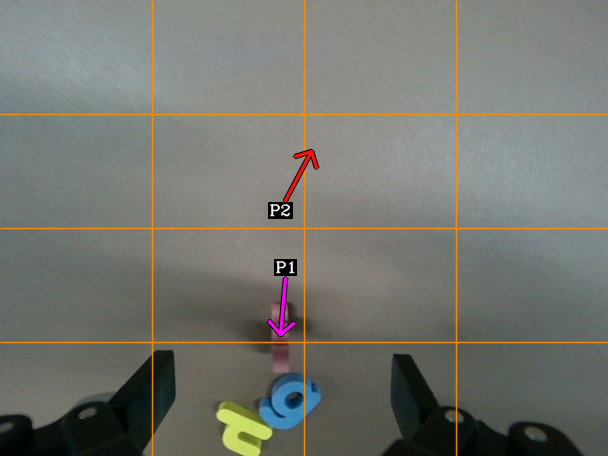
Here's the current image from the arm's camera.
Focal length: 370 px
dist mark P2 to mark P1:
3.7 inches
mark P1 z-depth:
7.3 inches
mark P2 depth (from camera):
7.3 inches
